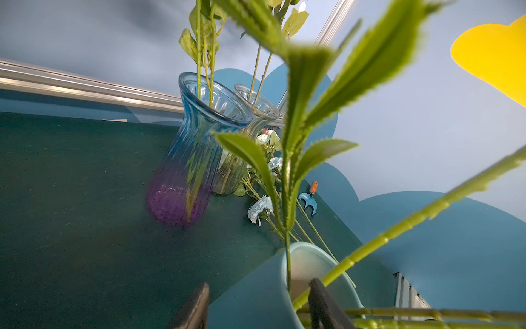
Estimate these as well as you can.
The along-axis distance from the fingertips to the vase at (179, 191) works out to 7.0 in.
The off-center distance of the vase at (179, 191) from the gripper centerline is 4.8 in to the left.
To point right at the green stem at (475, 184), the image-frame shift for the gripper is up.
With respect to the fingers, the green stem at (475, 184) is located on the right.
